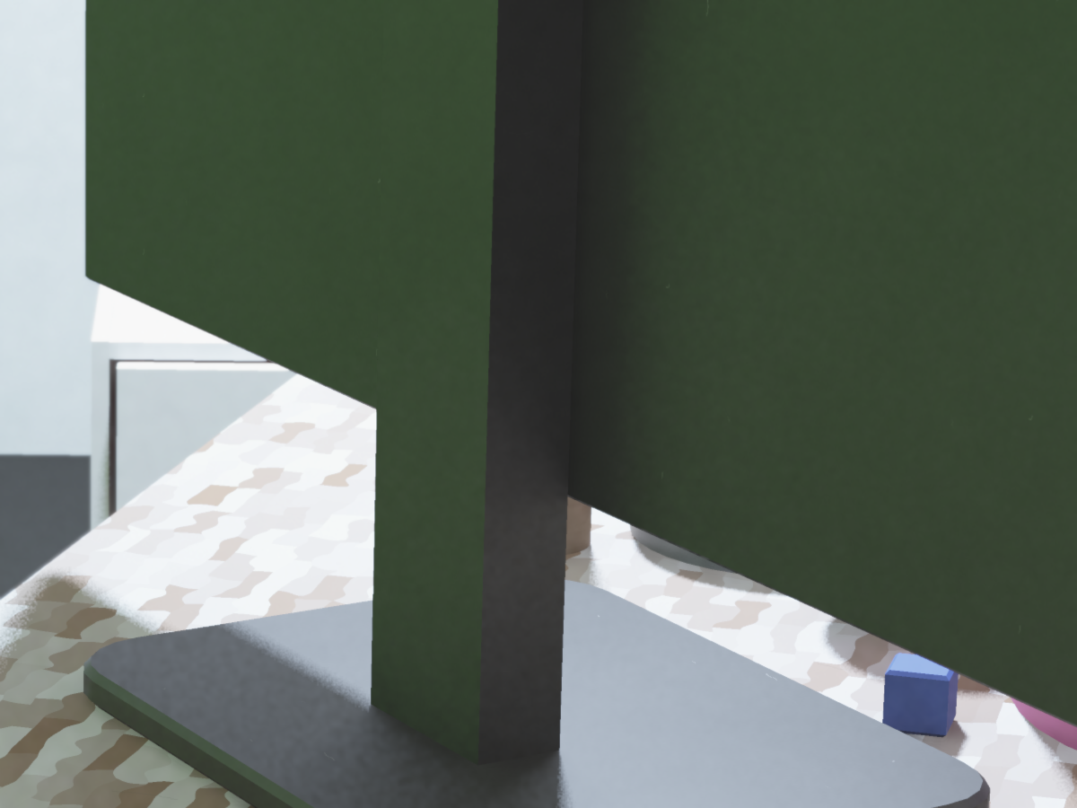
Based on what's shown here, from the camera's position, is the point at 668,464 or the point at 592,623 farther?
the point at 592,623

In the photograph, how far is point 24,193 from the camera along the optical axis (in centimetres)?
428.4

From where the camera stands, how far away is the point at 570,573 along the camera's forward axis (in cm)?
125.8

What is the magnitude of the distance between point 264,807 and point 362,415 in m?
0.404

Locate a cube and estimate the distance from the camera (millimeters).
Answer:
[919, 696], 1117 millimeters

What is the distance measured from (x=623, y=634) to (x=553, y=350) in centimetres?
15.1

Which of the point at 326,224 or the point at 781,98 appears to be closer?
the point at 781,98

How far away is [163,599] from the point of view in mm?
1220

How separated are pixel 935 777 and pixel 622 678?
0.356ft

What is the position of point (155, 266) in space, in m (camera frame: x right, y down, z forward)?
(-0.116, -0.042, 1.239)

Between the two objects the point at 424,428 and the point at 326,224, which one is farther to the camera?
the point at 326,224

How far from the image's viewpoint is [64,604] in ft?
3.977

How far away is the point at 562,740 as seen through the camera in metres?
1.078

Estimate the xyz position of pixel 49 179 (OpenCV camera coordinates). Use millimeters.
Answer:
(-510, -234, 4282)

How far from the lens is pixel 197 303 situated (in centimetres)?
121.9

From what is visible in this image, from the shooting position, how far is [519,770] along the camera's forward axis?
1054 mm

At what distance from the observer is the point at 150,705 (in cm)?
109.6

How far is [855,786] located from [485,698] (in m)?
0.097
